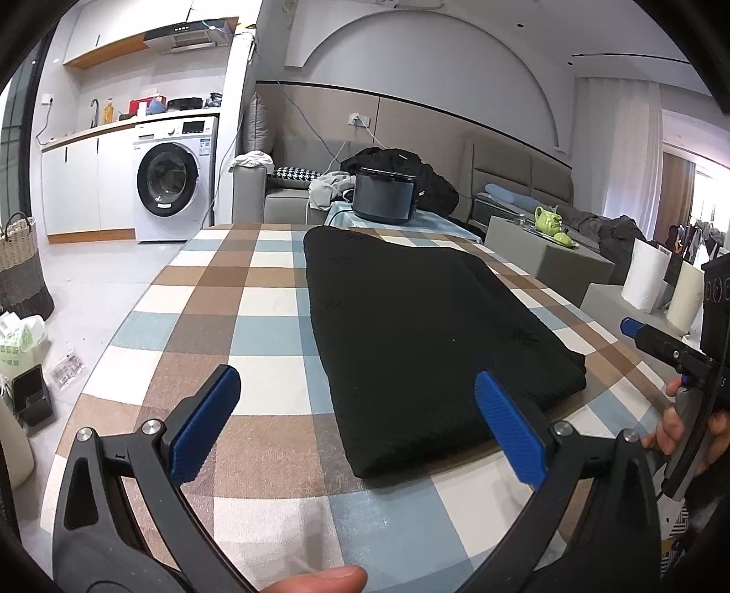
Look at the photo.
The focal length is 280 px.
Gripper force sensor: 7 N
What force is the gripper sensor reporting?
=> The gripper force sensor reads 7 N.
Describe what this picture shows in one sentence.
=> A piece of black fabric lies on a brown, blue and white checked tabletop in front of a gripper, with a living area and a kitchen corner in the background.
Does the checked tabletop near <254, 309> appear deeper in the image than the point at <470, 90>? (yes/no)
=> no
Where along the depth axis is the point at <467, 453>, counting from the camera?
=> 0.176 metres
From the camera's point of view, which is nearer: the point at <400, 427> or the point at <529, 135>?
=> the point at <400, 427>
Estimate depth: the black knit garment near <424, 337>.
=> 0.264 metres
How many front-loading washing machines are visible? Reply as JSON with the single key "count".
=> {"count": 1}
